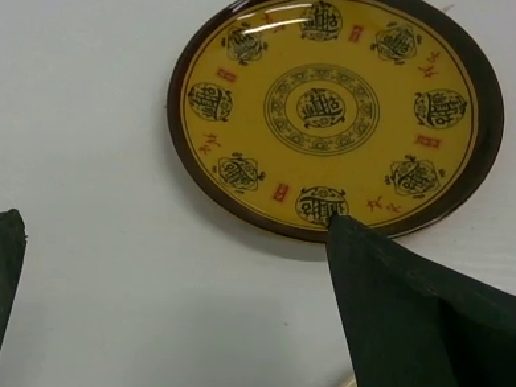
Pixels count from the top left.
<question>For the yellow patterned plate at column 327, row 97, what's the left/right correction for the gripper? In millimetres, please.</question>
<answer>right: 71</answer>
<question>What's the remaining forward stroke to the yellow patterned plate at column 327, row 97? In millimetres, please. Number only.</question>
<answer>107</answer>
